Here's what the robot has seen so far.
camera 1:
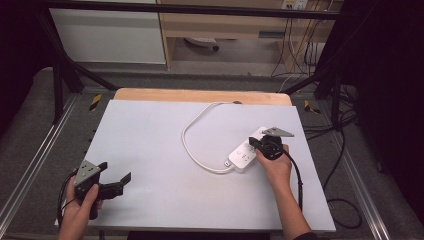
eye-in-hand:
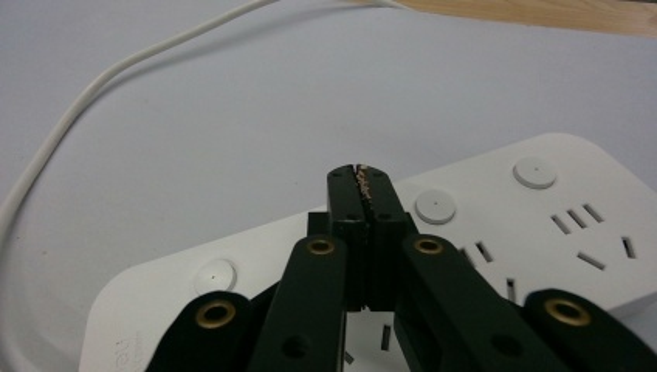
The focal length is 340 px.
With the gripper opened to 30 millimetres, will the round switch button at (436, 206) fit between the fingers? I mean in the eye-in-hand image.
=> Yep.
